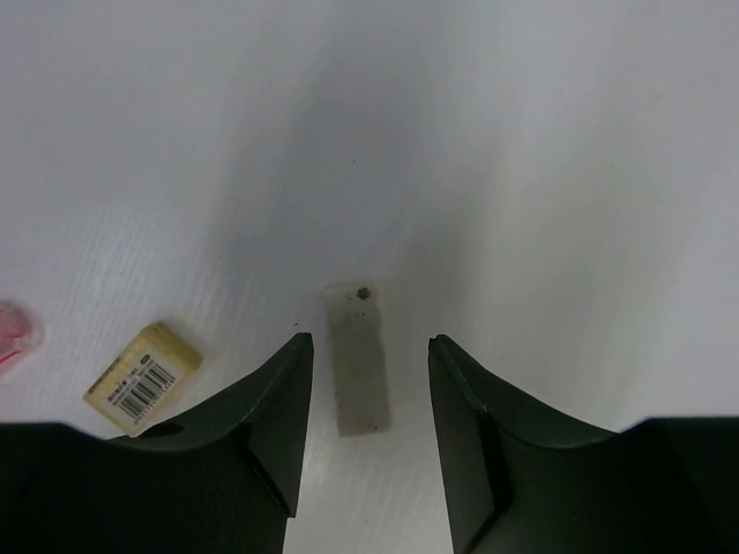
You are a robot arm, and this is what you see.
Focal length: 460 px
| depth reading for point (290, 391) | 10.9 centimetres |
| point (504, 139) range from camera | 16.8 centimetres |
| point-to-point distance point (494, 320)–point (103, 237) | 14.6 centimetres |
